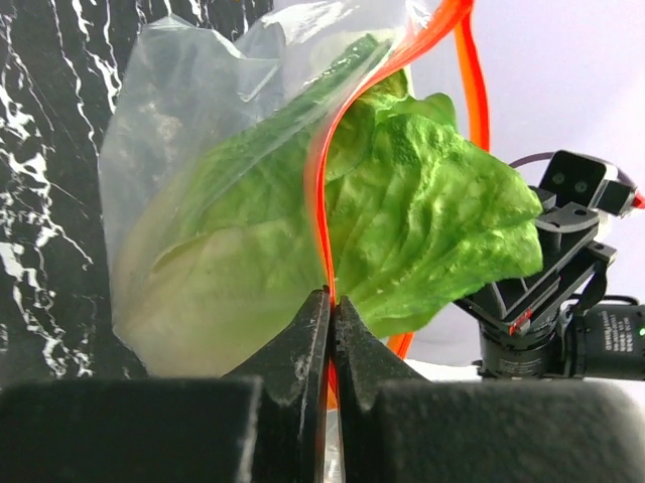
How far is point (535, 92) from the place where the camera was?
2.202 ft

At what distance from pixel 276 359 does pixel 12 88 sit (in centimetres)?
33.5

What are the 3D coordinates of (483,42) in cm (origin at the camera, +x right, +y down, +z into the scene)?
(25.4, -31.4, 67.8)

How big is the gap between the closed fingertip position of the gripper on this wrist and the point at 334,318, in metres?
0.032

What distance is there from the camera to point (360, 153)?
0.578 ft

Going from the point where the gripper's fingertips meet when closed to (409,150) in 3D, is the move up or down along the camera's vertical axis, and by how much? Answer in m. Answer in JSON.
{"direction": "up", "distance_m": 0.057}

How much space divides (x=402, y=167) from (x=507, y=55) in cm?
61.8

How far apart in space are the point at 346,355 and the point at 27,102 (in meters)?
0.344

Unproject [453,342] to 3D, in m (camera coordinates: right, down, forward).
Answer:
(0.249, 0.193, 0.820)

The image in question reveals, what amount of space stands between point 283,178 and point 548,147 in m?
0.663

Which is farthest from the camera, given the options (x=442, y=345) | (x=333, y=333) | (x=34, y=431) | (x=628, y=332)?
(x=442, y=345)

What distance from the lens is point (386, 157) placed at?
0.176 m

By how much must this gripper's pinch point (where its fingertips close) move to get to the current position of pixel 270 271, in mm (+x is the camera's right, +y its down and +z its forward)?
(-22, -9, 9)

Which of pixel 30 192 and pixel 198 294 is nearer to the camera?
pixel 198 294

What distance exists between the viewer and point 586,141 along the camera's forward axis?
0.666m

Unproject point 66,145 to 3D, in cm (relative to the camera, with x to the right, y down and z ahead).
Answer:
(-20.4, -7.7, 35.1)

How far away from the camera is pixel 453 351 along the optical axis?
2.707 ft

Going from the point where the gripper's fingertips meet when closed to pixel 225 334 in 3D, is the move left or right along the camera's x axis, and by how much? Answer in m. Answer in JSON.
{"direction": "left", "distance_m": 0.039}

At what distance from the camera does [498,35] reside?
668mm

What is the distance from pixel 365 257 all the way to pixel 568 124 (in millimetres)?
650

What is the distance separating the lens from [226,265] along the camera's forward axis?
0.161m

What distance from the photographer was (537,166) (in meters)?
0.683

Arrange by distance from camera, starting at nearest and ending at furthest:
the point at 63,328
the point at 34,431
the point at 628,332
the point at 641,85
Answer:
the point at 34,431, the point at 628,332, the point at 63,328, the point at 641,85

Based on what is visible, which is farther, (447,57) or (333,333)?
(447,57)

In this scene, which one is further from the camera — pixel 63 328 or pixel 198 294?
pixel 63 328

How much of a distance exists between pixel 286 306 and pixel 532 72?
676mm

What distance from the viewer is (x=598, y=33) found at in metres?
0.626
